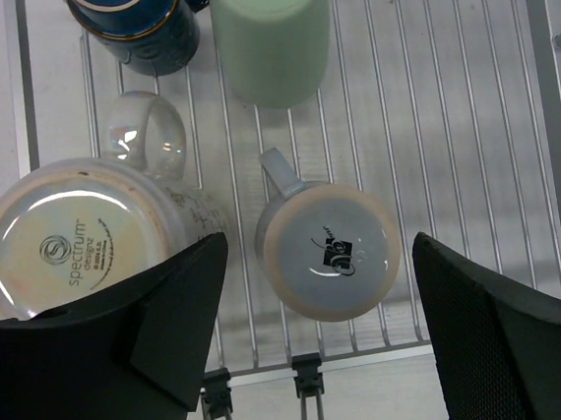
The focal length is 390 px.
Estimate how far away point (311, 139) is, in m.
0.33
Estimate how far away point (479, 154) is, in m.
0.34
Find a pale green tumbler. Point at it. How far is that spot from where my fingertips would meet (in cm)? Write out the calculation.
Where the fingertips would meet: at (317, 236), depth: about 14.9 cm
Pale green tumbler: at (269, 22), depth: about 18.4 cm
Ahead = object depth - fingertip depth = 18.4 - 14.9 = 3.5 cm
Right of the fingertips: about -2.3 cm
Down from the fingertips: about -9.8 cm
Straight-line distance = sqrt(ahead^2 + right^2 + down^2) = sqrt(3.5^2 + (-2.3)^2 + (-9.8)^2) = 10.7 cm
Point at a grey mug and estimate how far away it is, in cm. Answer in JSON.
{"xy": [328, 248], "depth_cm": 19.0}
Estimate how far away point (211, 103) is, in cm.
33.0
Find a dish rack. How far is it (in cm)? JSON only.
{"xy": [461, 95], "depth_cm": 34.5}
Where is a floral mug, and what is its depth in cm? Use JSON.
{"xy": [88, 244], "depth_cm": 15.9}
